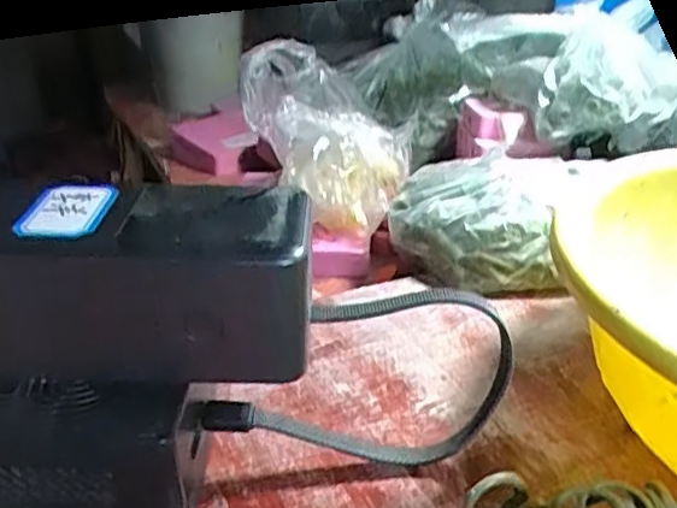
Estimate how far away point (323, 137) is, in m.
0.386
